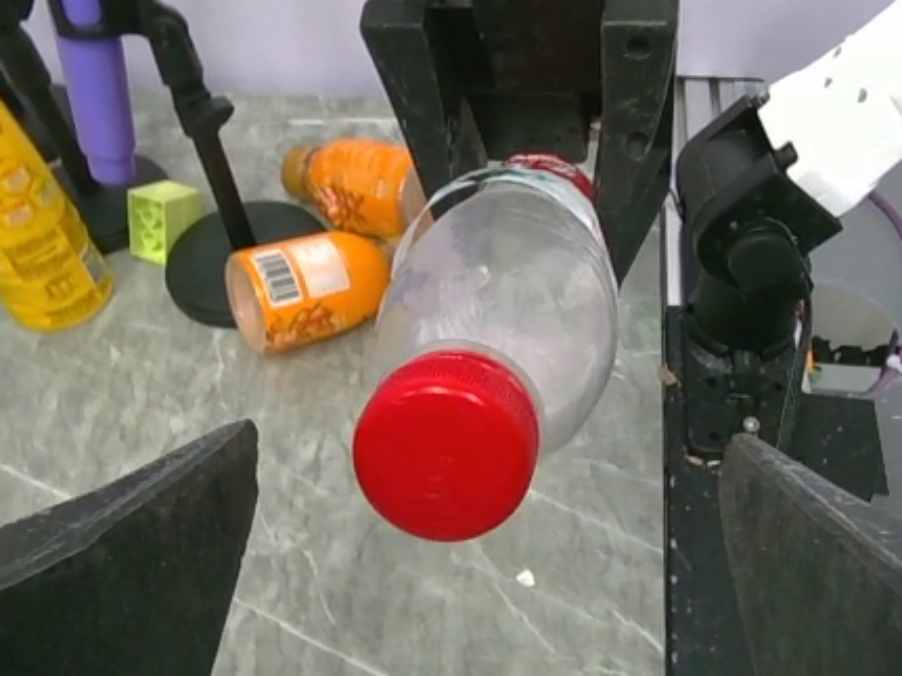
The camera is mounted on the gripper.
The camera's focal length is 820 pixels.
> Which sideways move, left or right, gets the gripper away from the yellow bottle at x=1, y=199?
Right
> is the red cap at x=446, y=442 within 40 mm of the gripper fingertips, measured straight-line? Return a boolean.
True
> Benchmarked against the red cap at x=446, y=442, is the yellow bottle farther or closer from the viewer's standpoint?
Farther
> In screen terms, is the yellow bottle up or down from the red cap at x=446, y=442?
Up
